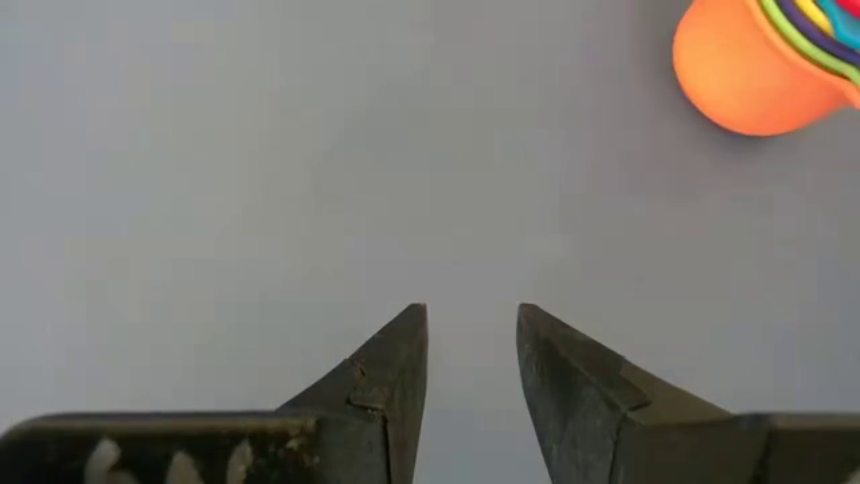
**Question:** How deep is the orange cup relative to the fingertips, in the gripper's pointing direction in cm?
**Answer:** 9.0

**Question:** With respect to the gripper, is the orange cup located on the left or on the right?
**Answer:** right

